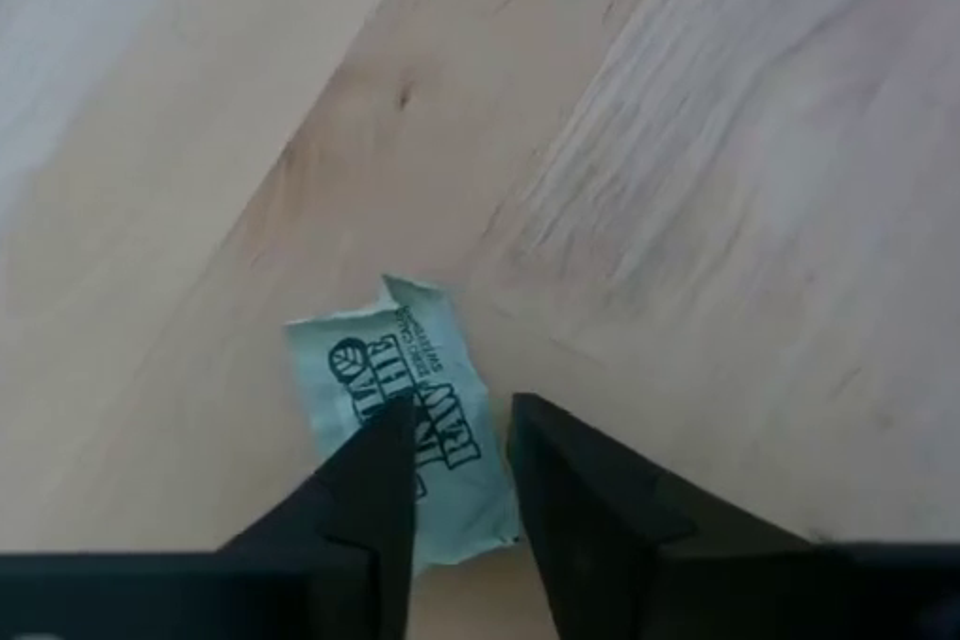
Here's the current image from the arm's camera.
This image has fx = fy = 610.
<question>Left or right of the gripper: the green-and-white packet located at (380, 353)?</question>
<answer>Left</answer>
